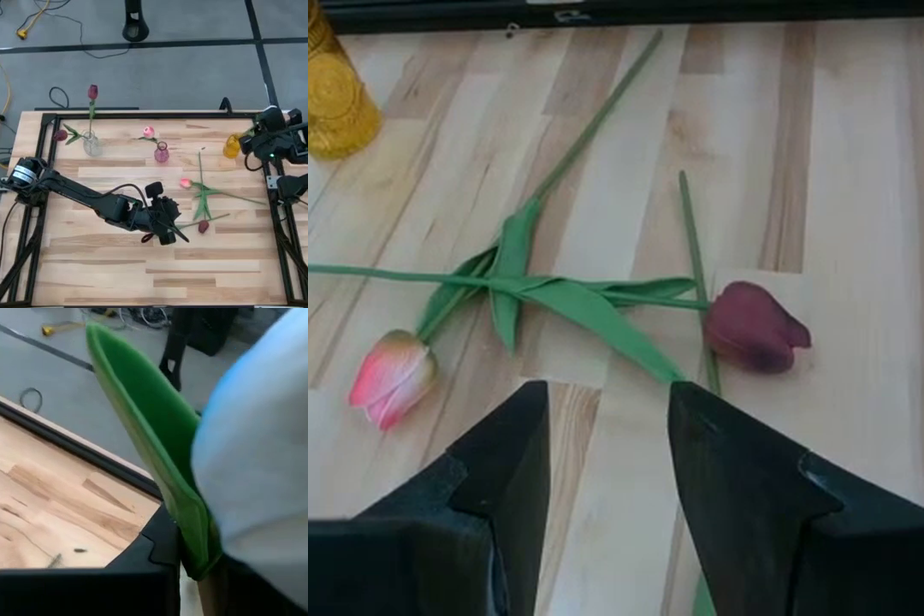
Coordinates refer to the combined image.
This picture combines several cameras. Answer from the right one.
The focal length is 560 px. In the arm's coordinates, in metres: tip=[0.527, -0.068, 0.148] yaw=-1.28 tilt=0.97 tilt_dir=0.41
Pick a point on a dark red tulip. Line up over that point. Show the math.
Dark red tulip: at (756, 326)
Where the gripper would land: (643, 561)
Offset right in the picture ≈ 0.058 m
Offset up in the picture ≈ 0.088 m
Picture right, in the arm's axes = (cos(yaw), sin(yaw)) = (cos(-1.28), sin(-1.28)) = (0.287, -0.958)
Picture up, in the arm's axes = (-sin(yaw), cos(yaw)) = (0.958, 0.287)
Move = offset right * picture right + offset up * picture up = 0.058 * (0.287, -0.958) + 0.088 * (0.958, 0.287) = (0.101, -0.030) m
Goal = tip + move = (0.527, -0.068) + (0.101, -0.030) = (0.628, -0.098) m
Distance to move = sqrt(0.101^2 + (-0.030)^2) = 0.105 m
Lined up already (within 0.02 m)? 0.105 >= 0.02, so no
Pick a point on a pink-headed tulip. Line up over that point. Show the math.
Pink-headed tulip: at (394, 377)
Where the gripper would land: (643, 561)
Offset right in the picture ≈ -0.110 m
Offset up in the picture ≈ 0.080 m
Picture right, in the arm's axes = (cos(yaw), sin(yaw)) = (cos(-1.28), sin(-1.28)) = (0.287, -0.958)
Picture up, in the arm's axes = (-sin(yaw), cos(yaw)) = (0.958, 0.287)
Move = offset right * picture right + offset up * picture up = -0.110 * (0.287, -0.958) + 0.080 * (0.958, 0.287) = (0.045, 0.128) m
Goal = tip + move = (0.527, -0.068) + (0.045, 0.128) = (0.572, 0.060) m
Distance to move = sqrt(0.045^2 + 0.128^2) = 0.136 m
Lined up already (within 0.02 m)? 0.136 >= 0.02, so no
